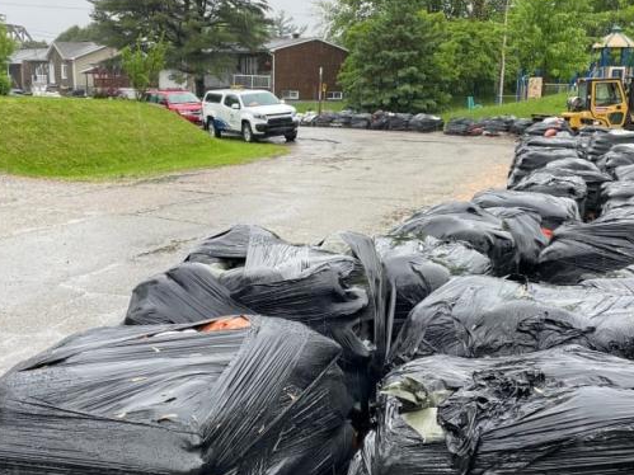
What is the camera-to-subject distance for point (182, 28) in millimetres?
48967

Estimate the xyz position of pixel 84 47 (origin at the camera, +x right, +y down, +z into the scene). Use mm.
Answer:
(-20307, -16480, 79880)

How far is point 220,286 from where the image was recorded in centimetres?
375

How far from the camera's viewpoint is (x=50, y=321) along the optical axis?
609 cm

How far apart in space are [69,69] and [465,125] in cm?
5201

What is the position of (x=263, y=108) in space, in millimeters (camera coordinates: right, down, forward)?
(-1575, -3750, 26834)

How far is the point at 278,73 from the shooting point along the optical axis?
6216 cm

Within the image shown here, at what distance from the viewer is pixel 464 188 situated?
15.1 m

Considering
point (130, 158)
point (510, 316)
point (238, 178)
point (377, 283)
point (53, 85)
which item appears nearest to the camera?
point (510, 316)

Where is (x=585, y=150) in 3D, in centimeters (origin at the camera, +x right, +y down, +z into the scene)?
(383, -123, 1320)

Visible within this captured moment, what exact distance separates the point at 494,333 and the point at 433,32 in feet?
140

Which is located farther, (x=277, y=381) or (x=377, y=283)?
(x=377, y=283)

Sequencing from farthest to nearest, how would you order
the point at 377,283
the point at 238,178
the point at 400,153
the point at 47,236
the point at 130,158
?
the point at 400,153
the point at 130,158
the point at 238,178
the point at 47,236
the point at 377,283

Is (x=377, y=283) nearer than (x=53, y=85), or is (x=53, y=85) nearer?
(x=377, y=283)

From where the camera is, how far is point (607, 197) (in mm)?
8640

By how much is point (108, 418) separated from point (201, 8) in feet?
163

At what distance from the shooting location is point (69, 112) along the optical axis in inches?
807

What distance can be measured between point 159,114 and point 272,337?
2174cm

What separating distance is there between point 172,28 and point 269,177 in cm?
3455

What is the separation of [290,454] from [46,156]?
52.3ft

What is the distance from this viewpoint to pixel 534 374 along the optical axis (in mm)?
2520

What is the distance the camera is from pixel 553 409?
90.5 inches
